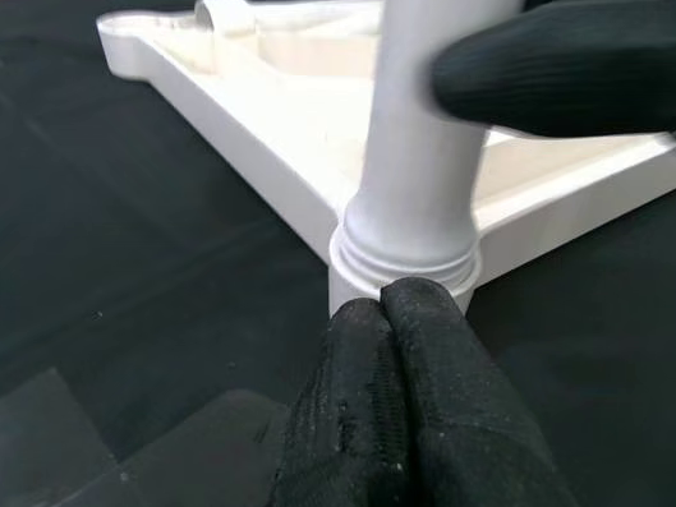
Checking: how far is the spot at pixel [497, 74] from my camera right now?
97 mm
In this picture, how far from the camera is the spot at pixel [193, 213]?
283 mm
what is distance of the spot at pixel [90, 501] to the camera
170 mm
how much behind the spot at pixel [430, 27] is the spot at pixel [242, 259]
141 mm
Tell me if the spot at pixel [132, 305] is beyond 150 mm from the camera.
yes
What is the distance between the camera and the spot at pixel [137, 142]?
340 mm
